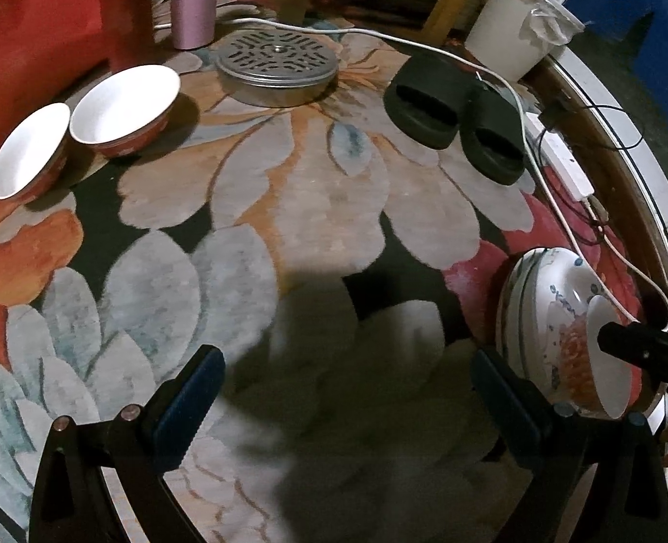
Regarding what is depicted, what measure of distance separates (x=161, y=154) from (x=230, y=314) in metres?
0.161

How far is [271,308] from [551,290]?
262mm

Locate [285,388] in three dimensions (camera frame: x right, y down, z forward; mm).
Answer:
(-33, 77, 185)

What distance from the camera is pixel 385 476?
0.575 feet

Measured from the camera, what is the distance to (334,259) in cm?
22.7

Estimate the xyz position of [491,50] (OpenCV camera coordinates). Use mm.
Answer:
(334, -479, 443)

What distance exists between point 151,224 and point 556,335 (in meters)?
0.365

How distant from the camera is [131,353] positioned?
0.165 m

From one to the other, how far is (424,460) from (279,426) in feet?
0.366

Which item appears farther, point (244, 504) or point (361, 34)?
point (361, 34)

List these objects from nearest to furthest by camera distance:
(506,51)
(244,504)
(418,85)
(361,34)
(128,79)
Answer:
(244,504) < (128,79) < (418,85) < (361,34) < (506,51)

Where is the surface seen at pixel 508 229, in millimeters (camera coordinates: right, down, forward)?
(197, -47, 293)

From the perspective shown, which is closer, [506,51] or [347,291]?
[347,291]

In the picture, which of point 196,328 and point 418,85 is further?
point 418,85

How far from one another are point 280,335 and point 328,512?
5.28 inches

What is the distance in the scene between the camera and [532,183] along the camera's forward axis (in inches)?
13.60

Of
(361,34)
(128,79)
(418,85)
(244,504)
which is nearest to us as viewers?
(244,504)

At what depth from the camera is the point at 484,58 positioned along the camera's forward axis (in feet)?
1.540

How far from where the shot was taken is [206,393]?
9.5cm

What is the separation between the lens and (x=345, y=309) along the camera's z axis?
0.705 ft

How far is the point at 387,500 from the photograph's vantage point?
0.168 m

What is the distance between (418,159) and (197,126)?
229 mm

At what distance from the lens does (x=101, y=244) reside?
0.597ft
